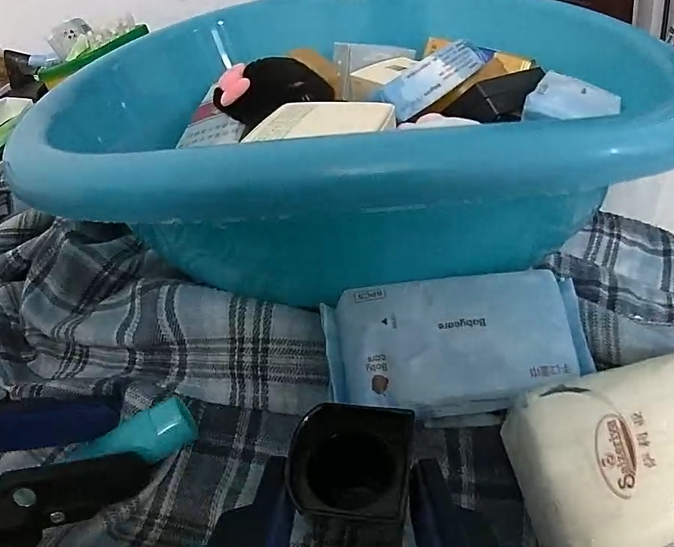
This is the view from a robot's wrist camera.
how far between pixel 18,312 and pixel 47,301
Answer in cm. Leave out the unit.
4
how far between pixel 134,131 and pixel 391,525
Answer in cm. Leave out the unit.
27
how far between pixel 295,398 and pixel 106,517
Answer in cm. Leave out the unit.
8
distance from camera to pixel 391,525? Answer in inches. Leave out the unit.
4
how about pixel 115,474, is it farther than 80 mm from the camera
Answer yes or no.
Yes.
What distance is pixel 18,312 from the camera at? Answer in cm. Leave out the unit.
22
